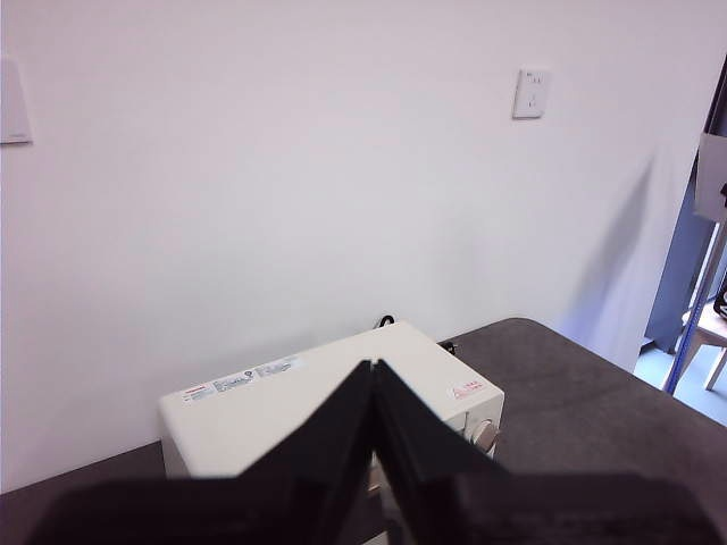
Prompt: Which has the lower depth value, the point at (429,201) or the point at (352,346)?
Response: The point at (352,346).

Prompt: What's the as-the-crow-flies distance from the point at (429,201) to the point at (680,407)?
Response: 59.9 centimeters.

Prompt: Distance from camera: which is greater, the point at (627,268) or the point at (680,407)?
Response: The point at (627,268).

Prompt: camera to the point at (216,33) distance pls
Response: 64.2 centimeters.

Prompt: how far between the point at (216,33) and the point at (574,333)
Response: 121.0 centimeters.

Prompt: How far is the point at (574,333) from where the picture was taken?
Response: 145.8 centimeters.

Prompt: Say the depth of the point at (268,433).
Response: 55.3 centimeters.

